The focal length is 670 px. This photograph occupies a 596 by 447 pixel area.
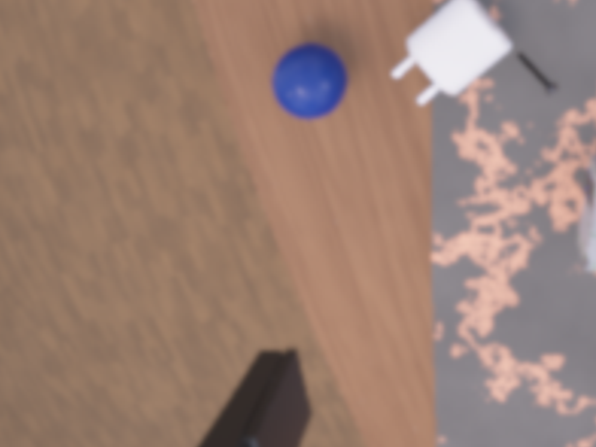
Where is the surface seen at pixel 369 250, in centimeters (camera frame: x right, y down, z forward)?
(4.3, 1.6, 40.0)

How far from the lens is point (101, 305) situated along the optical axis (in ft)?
4.948

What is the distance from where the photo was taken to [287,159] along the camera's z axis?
0.388 meters

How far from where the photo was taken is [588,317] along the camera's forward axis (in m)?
0.378

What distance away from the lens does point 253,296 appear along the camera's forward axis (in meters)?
1.375

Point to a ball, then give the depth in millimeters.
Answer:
(308, 80), 323 millimeters

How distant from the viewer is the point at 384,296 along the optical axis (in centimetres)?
41.1

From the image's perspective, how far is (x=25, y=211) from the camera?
1455 mm

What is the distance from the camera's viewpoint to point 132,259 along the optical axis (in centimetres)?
142.3

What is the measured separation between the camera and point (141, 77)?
123.1 cm

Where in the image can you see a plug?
(454, 47)
